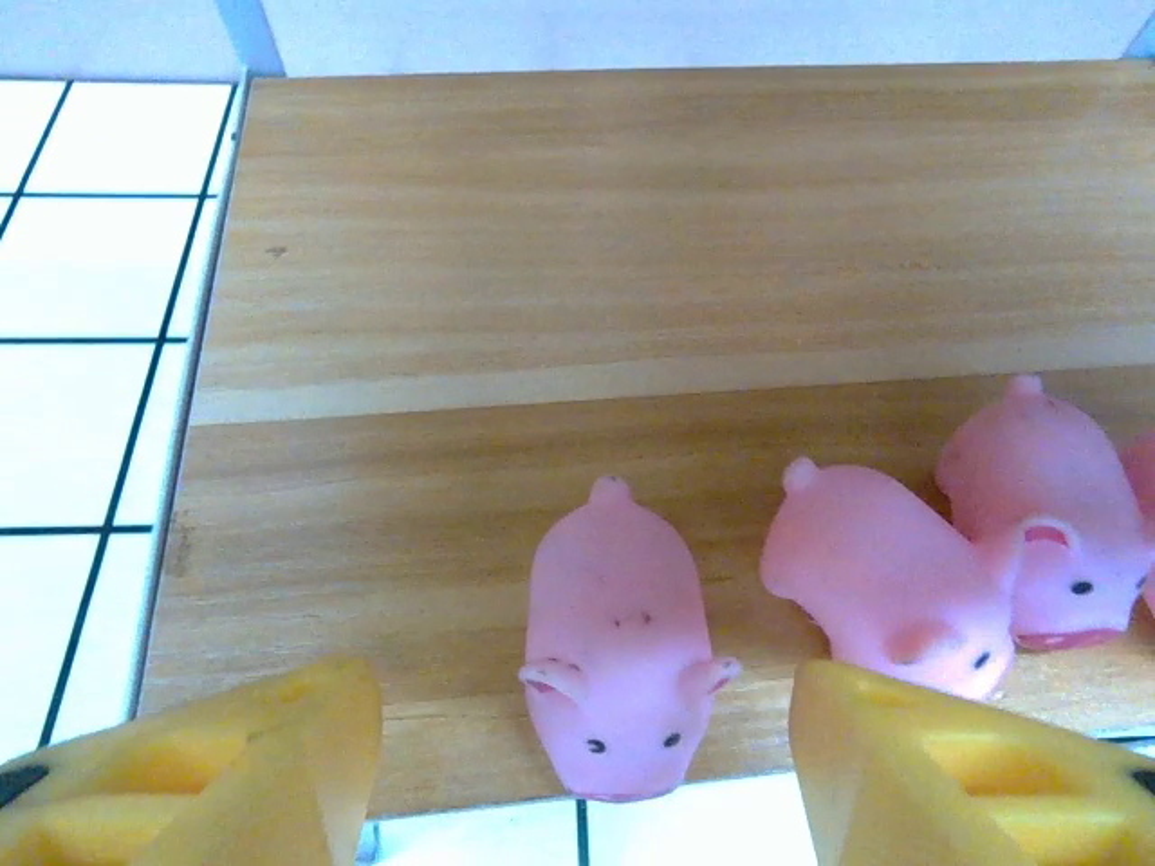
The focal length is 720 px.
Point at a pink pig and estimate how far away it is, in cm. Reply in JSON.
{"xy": [614, 632], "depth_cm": 10.8}
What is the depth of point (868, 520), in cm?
12.1
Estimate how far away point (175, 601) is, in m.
0.133
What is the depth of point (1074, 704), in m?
0.131
